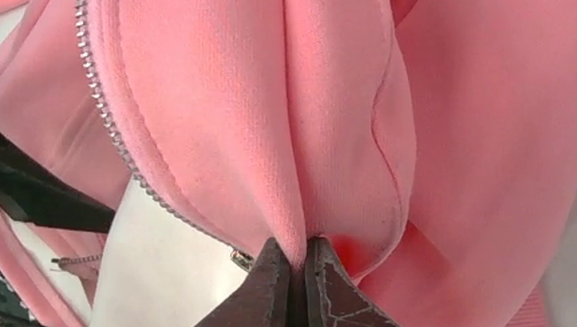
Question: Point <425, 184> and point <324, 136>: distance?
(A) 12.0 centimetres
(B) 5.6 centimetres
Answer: A

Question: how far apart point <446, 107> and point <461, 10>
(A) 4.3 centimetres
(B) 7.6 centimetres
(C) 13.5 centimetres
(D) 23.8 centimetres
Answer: A

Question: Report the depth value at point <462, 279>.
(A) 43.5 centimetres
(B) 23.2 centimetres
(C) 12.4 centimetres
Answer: B

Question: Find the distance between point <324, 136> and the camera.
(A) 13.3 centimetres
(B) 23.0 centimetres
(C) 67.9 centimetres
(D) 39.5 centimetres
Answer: A

